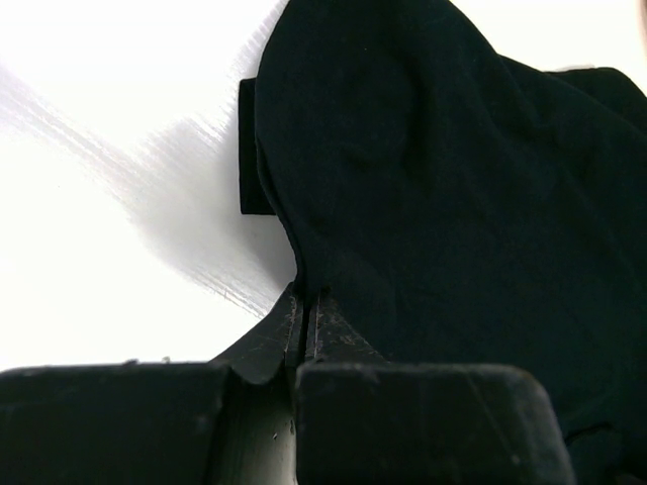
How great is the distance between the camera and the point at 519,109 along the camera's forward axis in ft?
0.858

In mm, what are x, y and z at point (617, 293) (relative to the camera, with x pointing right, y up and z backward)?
(250, -39, -337)

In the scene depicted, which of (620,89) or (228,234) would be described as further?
(620,89)

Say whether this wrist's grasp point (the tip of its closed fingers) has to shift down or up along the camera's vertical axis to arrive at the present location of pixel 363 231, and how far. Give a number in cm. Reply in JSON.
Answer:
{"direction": "up", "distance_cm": 2.7}

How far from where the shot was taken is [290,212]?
218mm

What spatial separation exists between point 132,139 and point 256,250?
8.8 centimetres

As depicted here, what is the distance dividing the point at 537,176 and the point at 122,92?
0.883ft

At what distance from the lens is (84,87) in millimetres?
188

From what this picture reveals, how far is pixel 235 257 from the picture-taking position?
0.771 feet

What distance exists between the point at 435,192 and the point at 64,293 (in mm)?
224

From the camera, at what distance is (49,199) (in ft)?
0.639

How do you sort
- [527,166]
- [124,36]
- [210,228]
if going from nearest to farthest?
[124,36] < [210,228] < [527,166]

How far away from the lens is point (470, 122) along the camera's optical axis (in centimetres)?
25.4

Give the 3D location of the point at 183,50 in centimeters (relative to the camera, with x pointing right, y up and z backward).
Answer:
(-7.2, 10.0, -19.8)

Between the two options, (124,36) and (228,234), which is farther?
(228,234)

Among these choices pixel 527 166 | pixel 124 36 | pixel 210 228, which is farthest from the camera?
pixel 527 166

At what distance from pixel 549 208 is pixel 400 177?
0.129m

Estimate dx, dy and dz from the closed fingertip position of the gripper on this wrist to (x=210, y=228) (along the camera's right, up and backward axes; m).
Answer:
(-0.060, 0.027, -0.076)

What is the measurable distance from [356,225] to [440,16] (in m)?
0.132

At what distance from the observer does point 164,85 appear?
0.654ft

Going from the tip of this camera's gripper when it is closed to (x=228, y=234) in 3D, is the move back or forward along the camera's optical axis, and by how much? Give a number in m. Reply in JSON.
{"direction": "forward", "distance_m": 0.081}

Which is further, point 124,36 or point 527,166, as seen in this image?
point 527,166

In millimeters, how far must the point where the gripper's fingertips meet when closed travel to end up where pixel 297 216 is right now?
82

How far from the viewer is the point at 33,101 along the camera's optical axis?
0.183 meters

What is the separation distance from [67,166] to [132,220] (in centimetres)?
4.0

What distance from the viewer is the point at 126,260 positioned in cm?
21.4

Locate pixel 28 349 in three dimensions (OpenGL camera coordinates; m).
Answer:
(-0.159, -0.054, -0.208)
